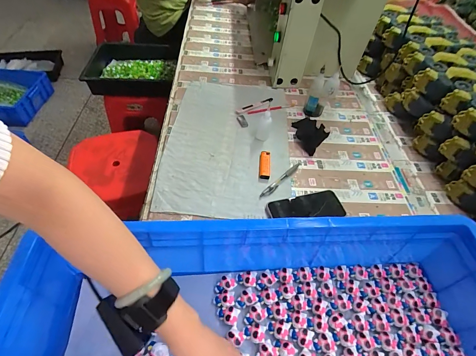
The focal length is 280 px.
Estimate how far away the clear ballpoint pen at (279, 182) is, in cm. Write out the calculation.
Edges: (260, 198), (300, 162)
Real size across the view ~ 12.4 cm
Size in pixels = sqrt((300 - 260)**2 + (198 - 162)**2) = 54 px
Distance = focal length * real size / size in pixels = 280 * 12.4 / 54 = 64.3 cm
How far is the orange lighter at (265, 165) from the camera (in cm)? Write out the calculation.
Edges: (265, 151), (264, 179)
Real size across the view ~ 6.8 cm
Size in pixels = sqrt((265 - 264)**2 + (179 - 151)**2) = 28 px
Distance = focal length * real size / size in pixels = 280 * 6.8 / 28 = 68.0 cm
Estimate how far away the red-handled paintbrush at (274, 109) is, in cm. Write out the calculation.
Edges: (246, 113), (296, 104)
Real size across the view ~ 14.7 cm
Size in pixels = sqrt((296 - 246)**2 + (113 - 104)**2) = 51 px
Distance = focal length * real size / size in pixels = 280 * 14.7 / 51 = 80.7 cm
